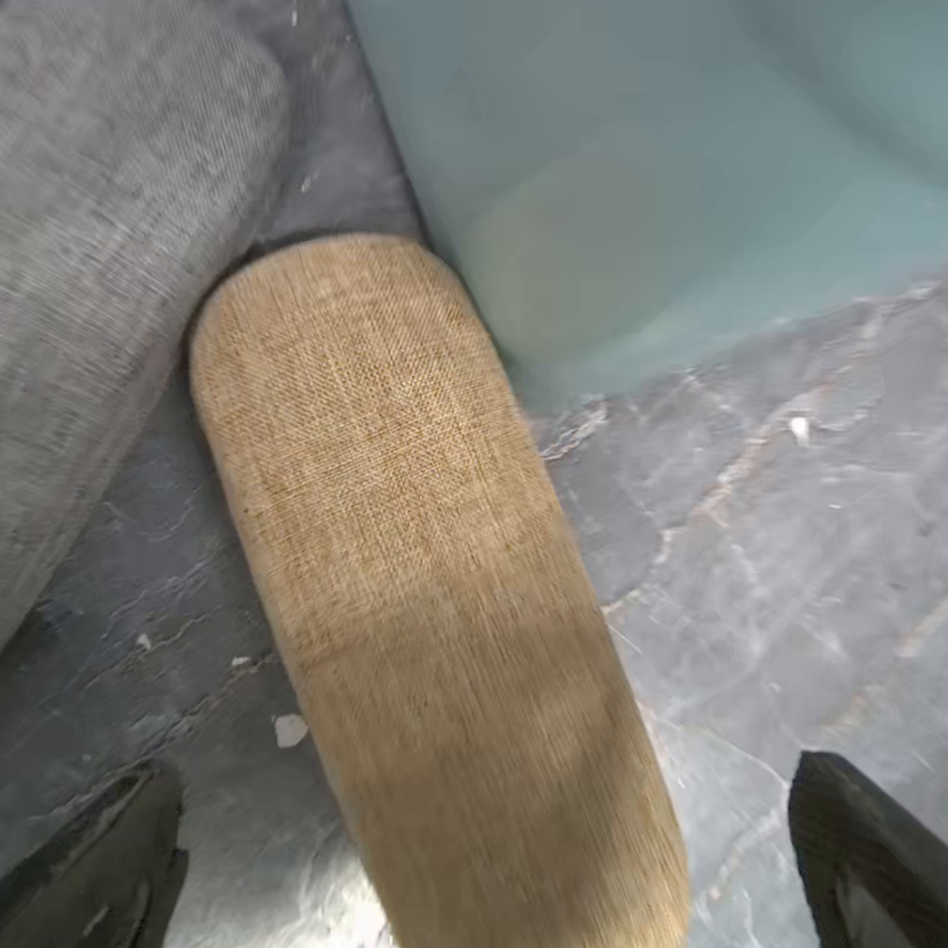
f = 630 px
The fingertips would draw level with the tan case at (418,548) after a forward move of 0.036 m.
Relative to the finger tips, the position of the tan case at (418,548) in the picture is higher.
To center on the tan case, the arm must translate left.
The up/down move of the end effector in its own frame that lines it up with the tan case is 0.020 m up.
